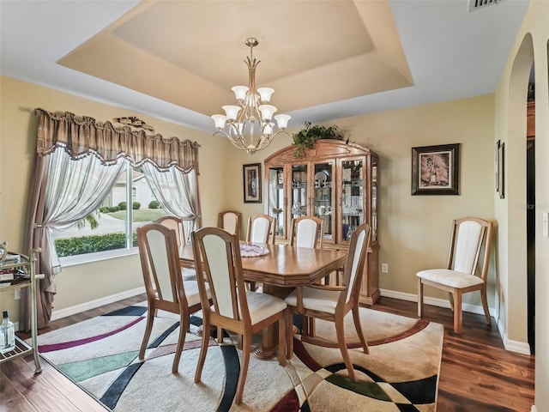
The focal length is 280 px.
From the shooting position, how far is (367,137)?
3.80 metres

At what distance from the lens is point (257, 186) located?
481cm

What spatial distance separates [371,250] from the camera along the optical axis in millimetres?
3443

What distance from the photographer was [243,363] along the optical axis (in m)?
1.77

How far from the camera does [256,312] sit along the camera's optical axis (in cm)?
192

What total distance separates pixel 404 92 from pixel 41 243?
4.05 meters

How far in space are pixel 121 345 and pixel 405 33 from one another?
3.32 metres

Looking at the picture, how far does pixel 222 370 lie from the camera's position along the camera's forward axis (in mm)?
2066

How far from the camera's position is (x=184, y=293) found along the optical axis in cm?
212

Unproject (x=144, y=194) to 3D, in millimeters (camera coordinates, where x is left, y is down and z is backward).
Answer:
(1834, -163, -3986)

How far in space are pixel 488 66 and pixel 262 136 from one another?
2.06 m

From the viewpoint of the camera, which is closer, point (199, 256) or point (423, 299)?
point (199, 256)

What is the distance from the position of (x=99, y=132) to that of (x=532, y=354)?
467 centimetres

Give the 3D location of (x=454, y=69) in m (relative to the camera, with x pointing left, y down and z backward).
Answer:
(-1.61, -1.22, -2.53)

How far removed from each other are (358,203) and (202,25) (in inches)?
99.5

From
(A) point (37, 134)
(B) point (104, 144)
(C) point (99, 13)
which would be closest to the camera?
(C) point (99, 13)

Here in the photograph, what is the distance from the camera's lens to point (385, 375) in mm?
2004

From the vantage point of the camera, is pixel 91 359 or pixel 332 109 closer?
pixel 91 359

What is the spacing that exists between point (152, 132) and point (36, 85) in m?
1.30

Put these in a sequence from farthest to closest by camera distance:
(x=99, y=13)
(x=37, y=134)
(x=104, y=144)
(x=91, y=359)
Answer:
(x=104, y=144)
(x=37, y=134)
(x=91, y=359)
(x=99, y=13)

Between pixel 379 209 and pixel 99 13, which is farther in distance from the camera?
pixel 379 209

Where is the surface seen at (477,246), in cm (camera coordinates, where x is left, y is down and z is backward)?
(-209, 42, -291)

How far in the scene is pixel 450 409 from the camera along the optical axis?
1.70 metres
